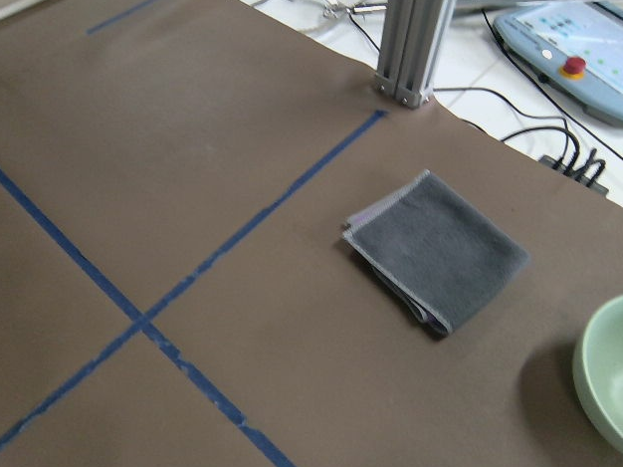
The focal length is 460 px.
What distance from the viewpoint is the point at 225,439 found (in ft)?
1.14

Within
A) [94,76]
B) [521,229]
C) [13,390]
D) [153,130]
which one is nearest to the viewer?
[13,390]

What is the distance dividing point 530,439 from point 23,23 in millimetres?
780

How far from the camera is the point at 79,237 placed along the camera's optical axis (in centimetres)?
44.6

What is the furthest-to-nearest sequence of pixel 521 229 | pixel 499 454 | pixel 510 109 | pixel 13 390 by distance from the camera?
1. pixel 510 109
2. pixel 521 229
3. pixel 13 390
4. pixel 499 454

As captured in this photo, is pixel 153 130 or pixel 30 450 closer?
pixel 30 450

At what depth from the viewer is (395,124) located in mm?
529

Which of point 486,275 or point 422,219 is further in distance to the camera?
point 422,219

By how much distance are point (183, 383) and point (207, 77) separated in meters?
0.38

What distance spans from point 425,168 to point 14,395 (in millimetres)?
429

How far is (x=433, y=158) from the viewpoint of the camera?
0.50 metres

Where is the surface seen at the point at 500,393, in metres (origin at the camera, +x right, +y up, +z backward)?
(0.150, -0.128, -0.367)

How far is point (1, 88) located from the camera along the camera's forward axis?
56.3 cm

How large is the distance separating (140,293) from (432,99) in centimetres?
38.3

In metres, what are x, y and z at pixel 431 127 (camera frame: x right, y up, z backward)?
(0.137, 0.121, -0.527)

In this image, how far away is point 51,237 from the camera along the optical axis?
1.463 feet

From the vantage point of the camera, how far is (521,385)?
0.37 metres

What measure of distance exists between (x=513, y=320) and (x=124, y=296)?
0.34 m

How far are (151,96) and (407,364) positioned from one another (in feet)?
1.39

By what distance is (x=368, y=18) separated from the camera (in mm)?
816

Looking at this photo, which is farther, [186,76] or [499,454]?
[186,76]

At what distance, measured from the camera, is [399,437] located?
0.35 meters

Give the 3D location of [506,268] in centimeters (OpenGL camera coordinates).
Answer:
(17.4, -3.1, -41.0)
